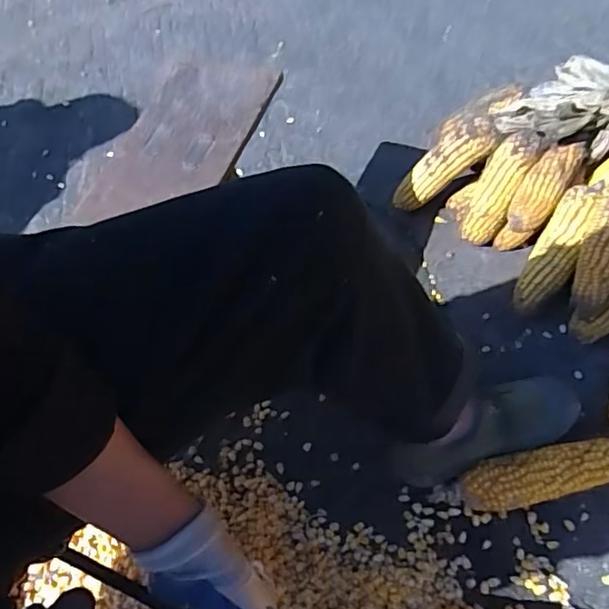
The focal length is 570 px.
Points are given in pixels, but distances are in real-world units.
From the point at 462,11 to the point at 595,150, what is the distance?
23.10 inches

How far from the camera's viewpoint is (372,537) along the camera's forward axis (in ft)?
2.148

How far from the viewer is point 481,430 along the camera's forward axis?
2.134ft

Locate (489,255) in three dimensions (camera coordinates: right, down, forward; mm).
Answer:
(272, -71, 889)

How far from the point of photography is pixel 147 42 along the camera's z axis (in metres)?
1.171

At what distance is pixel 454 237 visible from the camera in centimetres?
89.6

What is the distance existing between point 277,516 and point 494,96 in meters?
0.666

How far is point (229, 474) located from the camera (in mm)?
693

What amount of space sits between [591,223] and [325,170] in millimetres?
490

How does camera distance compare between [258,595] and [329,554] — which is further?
[329,554]

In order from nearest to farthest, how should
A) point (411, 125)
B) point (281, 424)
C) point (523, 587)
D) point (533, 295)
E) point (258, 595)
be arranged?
point (258, 595)
point (523, 587)
point (281, 424)
point (533, 295)
point (411, 125)

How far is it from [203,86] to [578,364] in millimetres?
586

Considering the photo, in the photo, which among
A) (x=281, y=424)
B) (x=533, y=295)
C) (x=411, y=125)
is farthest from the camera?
(x=411, y=125)

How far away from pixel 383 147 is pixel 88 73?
61.5cm

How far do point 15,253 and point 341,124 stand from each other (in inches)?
31.03

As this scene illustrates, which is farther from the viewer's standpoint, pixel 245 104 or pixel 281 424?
pixel 281 424

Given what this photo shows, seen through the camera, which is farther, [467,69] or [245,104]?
[467,69]

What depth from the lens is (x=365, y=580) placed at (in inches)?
24.18

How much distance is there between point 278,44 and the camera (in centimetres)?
117.0

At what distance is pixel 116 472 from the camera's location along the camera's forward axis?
31.1 cm

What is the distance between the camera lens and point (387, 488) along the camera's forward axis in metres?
0.683

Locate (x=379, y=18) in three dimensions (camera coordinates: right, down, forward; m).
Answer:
(0.149, -0.585, 1.221)

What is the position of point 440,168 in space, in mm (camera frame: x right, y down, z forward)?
(193, -195, 860)
